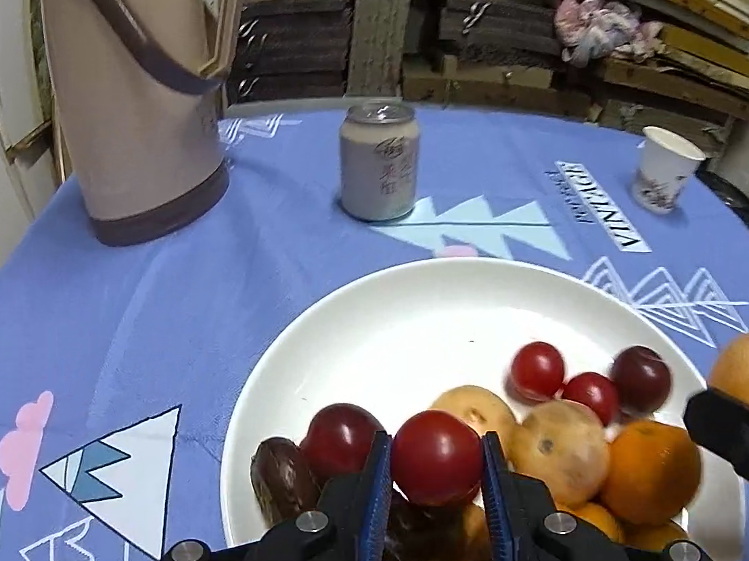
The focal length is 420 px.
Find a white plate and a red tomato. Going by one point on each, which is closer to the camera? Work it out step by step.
White plate: at (402, 334), depth ≈ 24.0 cm
Red tomato: at (436, 456), depth ≈ 11.0 cm
Compare the depths: 11.0 < 24.0
Closer to the camera: red tomato
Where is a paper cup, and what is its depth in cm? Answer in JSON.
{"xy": [670, 163], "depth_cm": 36.4}
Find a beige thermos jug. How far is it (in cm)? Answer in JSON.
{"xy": [136, 65], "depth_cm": 19.4}
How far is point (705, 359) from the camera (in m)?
0.272
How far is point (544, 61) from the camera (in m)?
1.082
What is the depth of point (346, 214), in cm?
33.9
